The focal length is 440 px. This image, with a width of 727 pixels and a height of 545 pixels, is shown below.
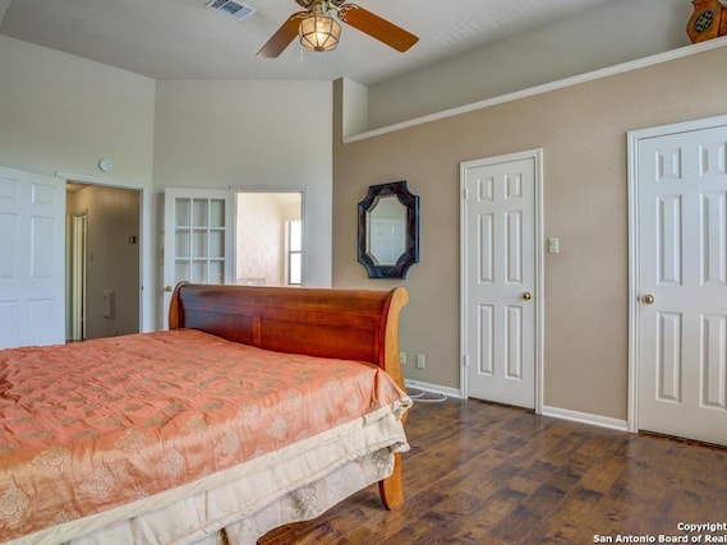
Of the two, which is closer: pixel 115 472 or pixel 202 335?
pixel 115 472

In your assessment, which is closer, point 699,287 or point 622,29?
point 699,287

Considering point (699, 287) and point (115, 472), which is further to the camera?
point (699, 287)

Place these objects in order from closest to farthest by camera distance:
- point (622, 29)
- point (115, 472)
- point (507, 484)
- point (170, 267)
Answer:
point (115, 472)
point (507, 484)
point (622, 29)
point (170, 267)

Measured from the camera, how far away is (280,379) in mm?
1636

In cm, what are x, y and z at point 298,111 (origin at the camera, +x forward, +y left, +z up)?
(485, 73, 178)

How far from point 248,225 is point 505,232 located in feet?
15.0

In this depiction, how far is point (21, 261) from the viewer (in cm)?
376

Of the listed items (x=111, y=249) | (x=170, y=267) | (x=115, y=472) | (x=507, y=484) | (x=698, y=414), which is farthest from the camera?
(x=111, y=249)

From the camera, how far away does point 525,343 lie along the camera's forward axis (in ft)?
11.6

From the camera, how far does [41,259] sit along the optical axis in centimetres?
392

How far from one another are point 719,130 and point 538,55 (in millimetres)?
1592

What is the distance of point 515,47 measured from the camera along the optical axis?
3951 millimetres

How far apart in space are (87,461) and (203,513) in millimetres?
372

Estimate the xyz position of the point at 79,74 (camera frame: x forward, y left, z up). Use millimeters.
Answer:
(4253, 2802, 1955)

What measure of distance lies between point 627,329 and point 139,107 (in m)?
5.01

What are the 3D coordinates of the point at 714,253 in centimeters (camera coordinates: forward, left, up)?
(282, -218, 12)

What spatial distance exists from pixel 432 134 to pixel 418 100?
70cm

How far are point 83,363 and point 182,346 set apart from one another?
0.48 meters

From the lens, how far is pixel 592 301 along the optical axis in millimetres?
3260

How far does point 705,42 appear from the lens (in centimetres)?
282

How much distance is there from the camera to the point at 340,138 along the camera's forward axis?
4.81 m

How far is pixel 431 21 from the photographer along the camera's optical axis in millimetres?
3642
